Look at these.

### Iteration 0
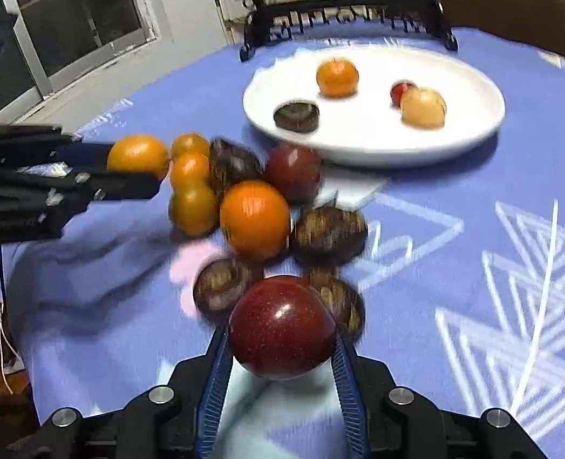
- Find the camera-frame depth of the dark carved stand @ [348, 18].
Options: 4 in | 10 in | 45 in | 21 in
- 21 in
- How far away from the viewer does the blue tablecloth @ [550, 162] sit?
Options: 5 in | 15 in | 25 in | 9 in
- 9 in
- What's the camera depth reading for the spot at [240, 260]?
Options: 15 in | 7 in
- 7 in
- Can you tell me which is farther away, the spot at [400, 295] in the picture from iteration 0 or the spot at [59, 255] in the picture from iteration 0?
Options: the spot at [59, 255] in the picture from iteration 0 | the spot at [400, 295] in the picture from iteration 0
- the spot at [59, 255] in the picture from iteration 0

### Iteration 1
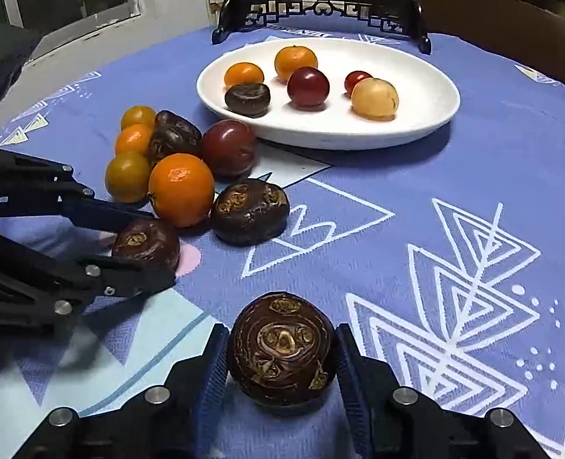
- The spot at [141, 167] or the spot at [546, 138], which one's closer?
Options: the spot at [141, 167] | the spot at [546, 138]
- the spot at [141, 167]
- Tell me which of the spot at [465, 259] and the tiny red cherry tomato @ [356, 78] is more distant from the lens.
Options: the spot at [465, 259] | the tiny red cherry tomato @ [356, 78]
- the tiny red cherry tomato @ [356, 78]

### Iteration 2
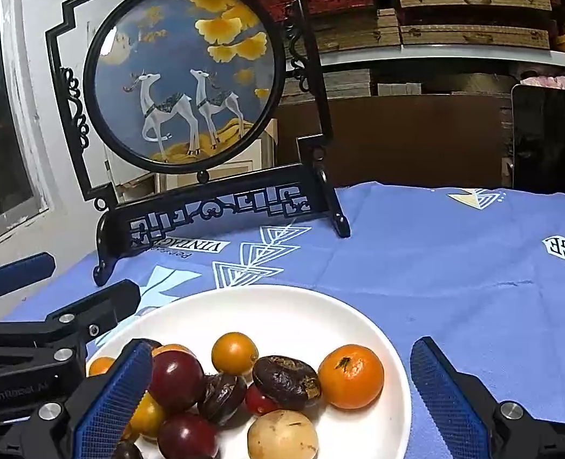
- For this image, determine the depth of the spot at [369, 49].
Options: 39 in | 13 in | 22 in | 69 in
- 39 in
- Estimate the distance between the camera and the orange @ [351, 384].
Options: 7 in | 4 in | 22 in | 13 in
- 7 in
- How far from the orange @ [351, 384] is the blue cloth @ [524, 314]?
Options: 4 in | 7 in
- 7 in
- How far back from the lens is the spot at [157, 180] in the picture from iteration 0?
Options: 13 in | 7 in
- 7 in
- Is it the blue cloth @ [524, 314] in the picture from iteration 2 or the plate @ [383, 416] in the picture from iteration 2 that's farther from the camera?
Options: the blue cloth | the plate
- the blue cloth
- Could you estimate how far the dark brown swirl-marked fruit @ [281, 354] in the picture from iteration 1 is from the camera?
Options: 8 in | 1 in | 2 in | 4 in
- 4 in
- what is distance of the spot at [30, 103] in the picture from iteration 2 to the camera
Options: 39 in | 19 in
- 39 in
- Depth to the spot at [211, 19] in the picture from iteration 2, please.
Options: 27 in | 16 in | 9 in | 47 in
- 16 in
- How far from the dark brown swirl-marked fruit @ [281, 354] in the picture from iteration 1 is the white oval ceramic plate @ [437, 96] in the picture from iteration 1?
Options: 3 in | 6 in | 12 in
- 12 in
